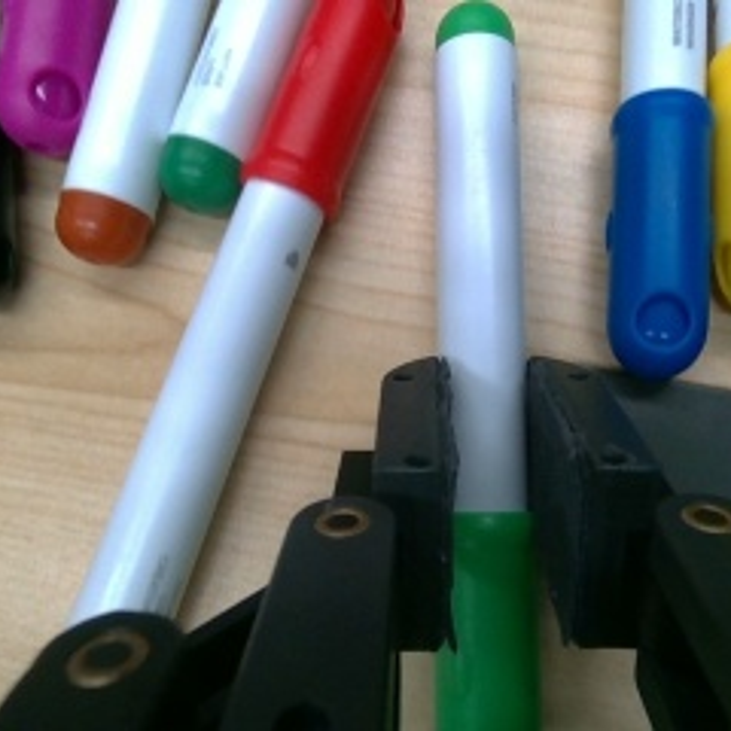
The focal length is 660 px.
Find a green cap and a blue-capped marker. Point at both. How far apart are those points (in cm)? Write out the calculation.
Green cap: pixel (199, 165), depth ≈ 10.8 cm
Blue-capped marker: pixel (659, 217), depth ≈ 10.6 cm
Difference across the image ≈ 7.5 cm
Depth difference = 10.8 - 10.6 = 0.2 cm
Distance = √(difference across the image² + depth difference²) = √(7.5² + 0.2²) = 7.5 cm
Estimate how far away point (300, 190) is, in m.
0.11
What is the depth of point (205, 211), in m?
0.12
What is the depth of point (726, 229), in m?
0.11
